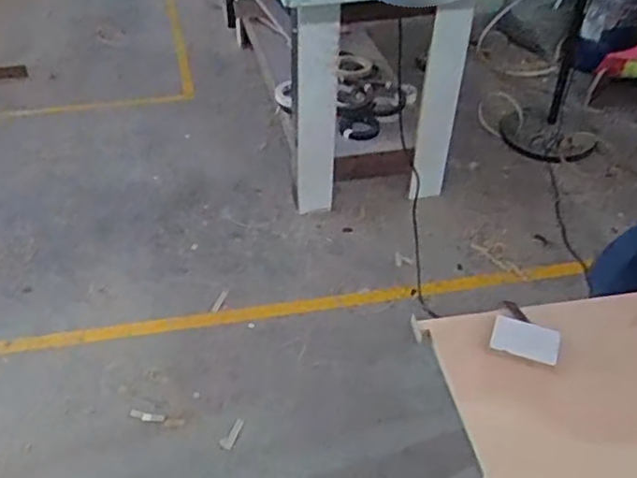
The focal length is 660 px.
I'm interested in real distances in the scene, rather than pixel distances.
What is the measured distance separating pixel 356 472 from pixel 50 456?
801 millimetres

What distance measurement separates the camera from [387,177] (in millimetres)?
2353

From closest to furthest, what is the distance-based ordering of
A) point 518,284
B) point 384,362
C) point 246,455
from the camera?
point 246,455 < point 384,362 < point 518,284

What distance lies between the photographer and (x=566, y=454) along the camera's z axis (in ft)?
2.806

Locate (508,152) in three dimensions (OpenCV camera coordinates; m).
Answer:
(0.728, -0.334, 2.570)

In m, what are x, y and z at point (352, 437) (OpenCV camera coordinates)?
(0.090, 0.535, 1.781)

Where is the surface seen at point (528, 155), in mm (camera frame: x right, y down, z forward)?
(792, -315, 2538)

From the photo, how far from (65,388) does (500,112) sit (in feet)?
5.819

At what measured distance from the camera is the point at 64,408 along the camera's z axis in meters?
1.794

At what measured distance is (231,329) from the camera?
2.054 m

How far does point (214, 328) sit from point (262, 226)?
45.4cm

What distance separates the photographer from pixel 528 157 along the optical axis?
2.538m

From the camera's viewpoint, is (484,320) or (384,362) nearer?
(484,320)

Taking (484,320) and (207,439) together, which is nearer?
(484,320)

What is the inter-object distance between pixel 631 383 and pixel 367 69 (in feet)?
5.863

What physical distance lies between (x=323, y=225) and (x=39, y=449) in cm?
115.4

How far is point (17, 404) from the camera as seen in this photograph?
1812mm

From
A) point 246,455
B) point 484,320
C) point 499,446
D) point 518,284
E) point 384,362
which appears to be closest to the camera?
point 499,446

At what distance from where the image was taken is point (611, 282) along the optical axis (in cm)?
141.8

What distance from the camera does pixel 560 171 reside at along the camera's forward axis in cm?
244.2

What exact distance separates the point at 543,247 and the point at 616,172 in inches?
19.34

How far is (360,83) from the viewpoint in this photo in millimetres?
2408

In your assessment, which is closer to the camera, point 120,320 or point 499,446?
point 499,446
